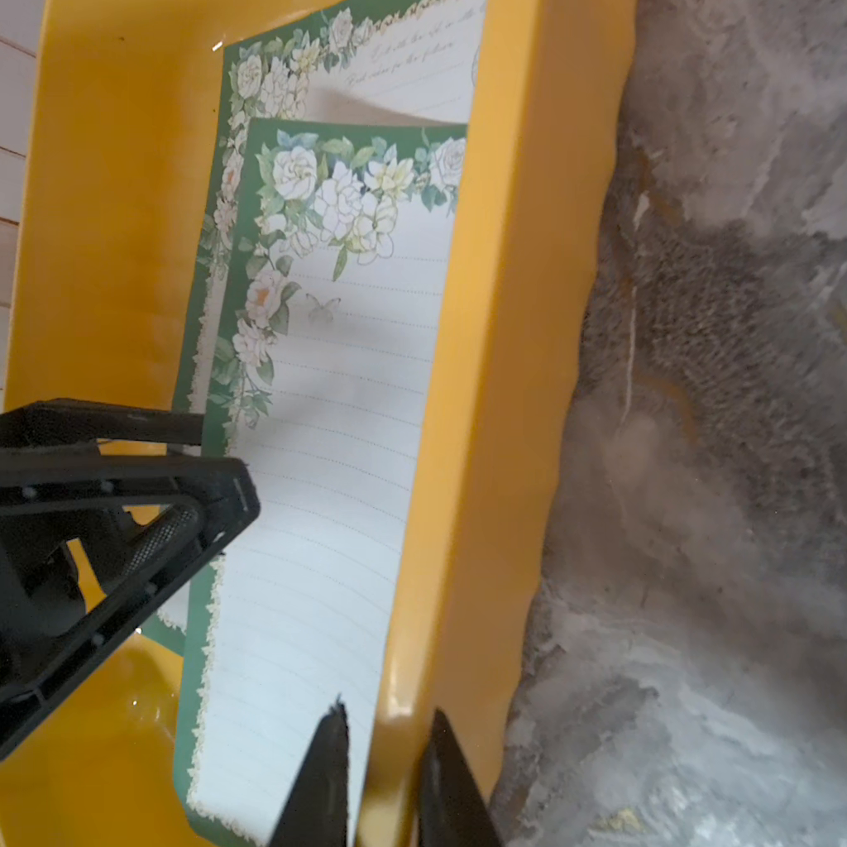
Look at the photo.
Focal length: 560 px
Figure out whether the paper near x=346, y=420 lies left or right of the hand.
left
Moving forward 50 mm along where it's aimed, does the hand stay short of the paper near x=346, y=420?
yes
